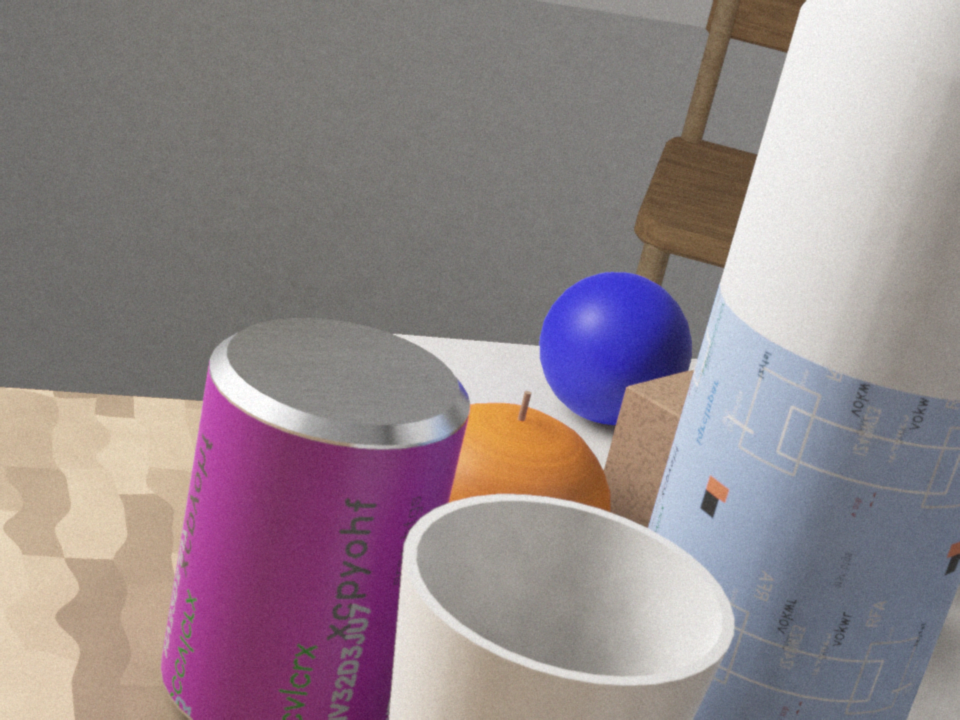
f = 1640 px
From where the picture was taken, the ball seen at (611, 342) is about 69 cm away.
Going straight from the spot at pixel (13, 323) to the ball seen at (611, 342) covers 175 cm.
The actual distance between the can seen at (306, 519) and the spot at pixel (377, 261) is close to 238 cm.
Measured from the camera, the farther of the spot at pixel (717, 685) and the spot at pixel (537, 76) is the spot at pixel (537, 76).
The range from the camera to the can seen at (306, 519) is 44 cm.
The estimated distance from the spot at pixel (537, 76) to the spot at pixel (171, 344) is 213 cm.
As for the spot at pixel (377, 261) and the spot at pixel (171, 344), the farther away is the spot at pixel (377, 261).
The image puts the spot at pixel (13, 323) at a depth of 229 cm.
